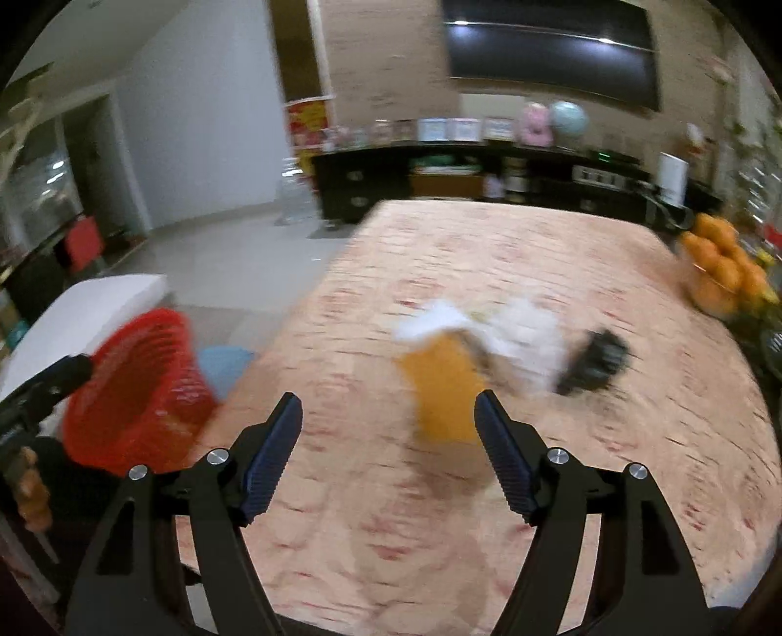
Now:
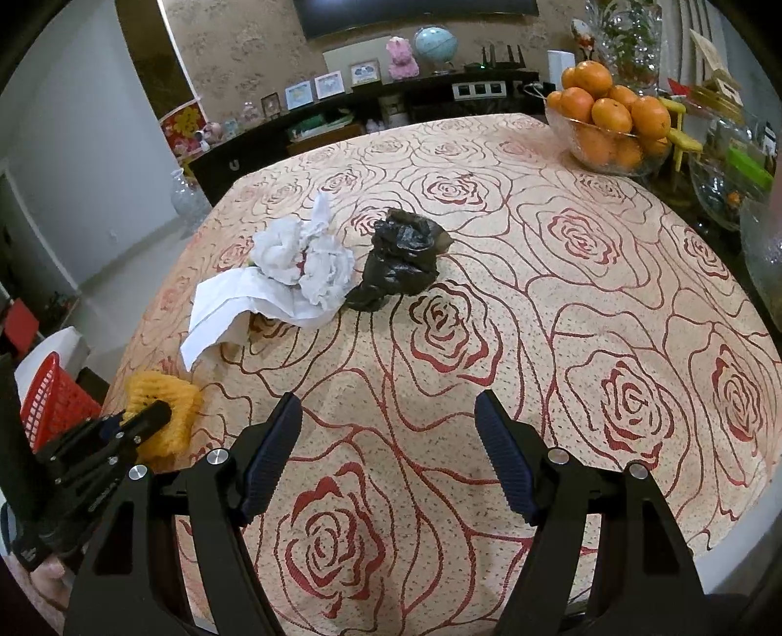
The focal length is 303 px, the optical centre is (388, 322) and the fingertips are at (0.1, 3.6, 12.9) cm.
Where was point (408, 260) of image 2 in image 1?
[606, 368]
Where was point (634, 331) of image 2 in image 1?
[706, 446]
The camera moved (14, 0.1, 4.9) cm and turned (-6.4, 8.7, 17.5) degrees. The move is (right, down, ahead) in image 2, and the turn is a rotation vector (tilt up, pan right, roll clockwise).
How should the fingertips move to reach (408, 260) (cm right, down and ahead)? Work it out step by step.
In image 1: (606, 368)
Lens distortion: too large to triangulate
Estimated depth ≈ 17.9 cm
Right of the camera = (x - centre x) × depth / focal length = (408 - 388) × 17.9 / 303 = 1.2 cm
Down from the camera = (y - centre y) × depth / focal length = (260 - 322) × 17.9 / 303 = -3.7 cm
From the fingertips = (right, down, depth) - fingertips = (1.2, -3.7, 17.9) - (0.1, 3.6, 12.9) = (1.1, -7.3, 5.0) cm
Would closing now pinch that exact spot? no
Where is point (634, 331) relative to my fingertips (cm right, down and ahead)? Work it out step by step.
In image 1: (706, 446)
Lens distortion: too large to triangulate
Estimated depth ≈ 14.2 cm
Right of the camera ≈ 15.4 cm
Down from the camera ≈ 0.6 cm
From the fingertips = (right, down, depth) - fingertips = (15.4, 0.6, 14.2) - (0.1, 3.6, 12.9) = (15.3, -3.0, 1.3) cm
Would closing now pinch that exact spot? no
